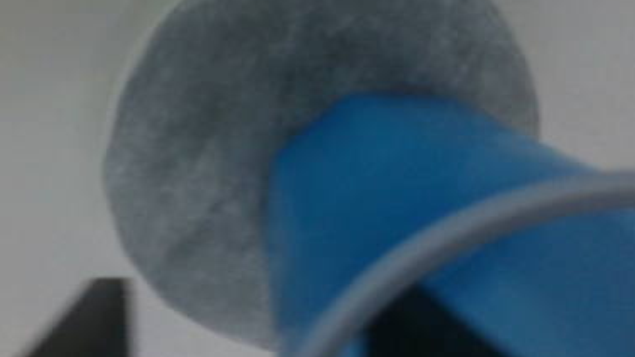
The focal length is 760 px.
The gap from the gripper tips to the cup is around 0.06 m.
